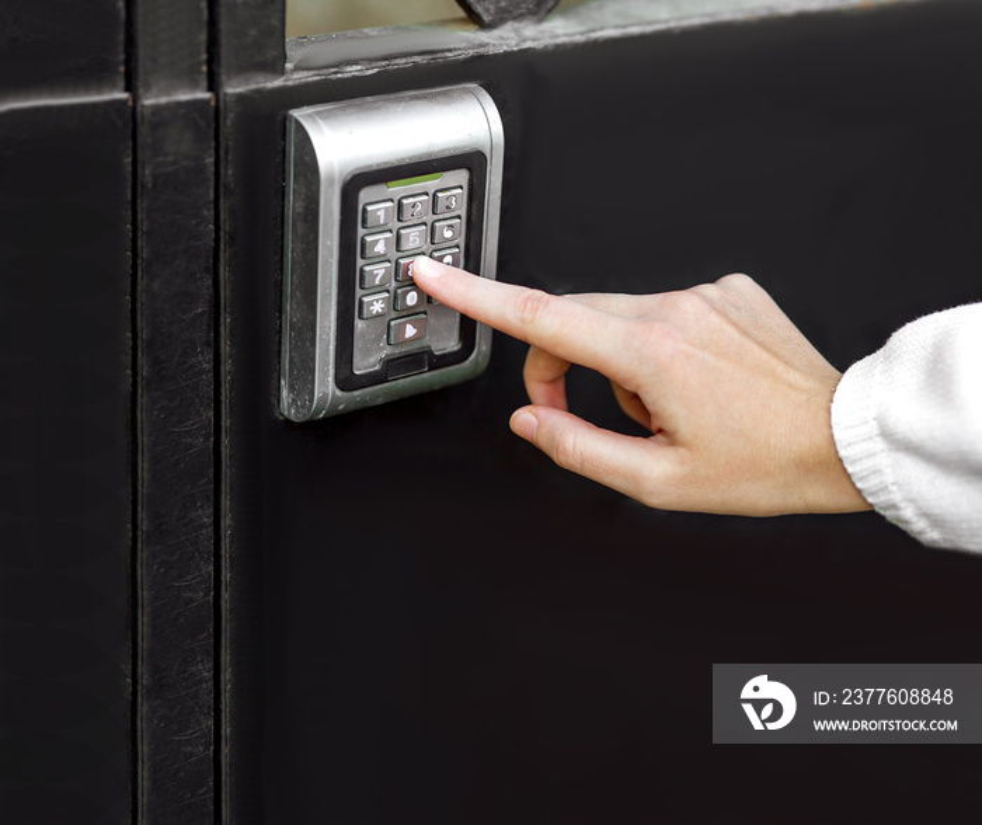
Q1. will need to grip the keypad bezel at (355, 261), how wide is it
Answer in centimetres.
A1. about 5.7 centimetres

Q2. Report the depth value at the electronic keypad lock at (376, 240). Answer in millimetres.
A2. about 708 millimetres

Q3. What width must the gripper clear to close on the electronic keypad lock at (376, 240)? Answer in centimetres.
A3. about 7.8 centimetres

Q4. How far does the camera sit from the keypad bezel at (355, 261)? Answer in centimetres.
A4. about 70.7 centimetres

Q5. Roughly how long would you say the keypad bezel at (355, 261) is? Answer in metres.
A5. about 0.089 metres

